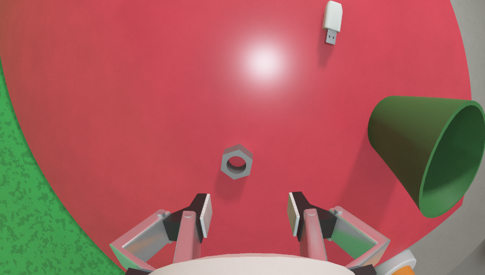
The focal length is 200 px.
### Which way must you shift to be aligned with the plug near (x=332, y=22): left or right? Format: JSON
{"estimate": "right"}

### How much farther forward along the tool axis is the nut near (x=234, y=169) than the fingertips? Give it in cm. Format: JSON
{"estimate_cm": 6.3}

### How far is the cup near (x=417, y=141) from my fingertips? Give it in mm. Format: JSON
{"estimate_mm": 113}

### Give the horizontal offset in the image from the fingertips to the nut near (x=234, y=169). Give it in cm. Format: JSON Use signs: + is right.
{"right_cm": -1.3}

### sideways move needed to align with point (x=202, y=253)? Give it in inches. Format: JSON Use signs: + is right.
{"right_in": -2.3}

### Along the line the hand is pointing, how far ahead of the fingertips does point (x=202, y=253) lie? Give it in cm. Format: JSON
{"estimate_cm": 7.3}

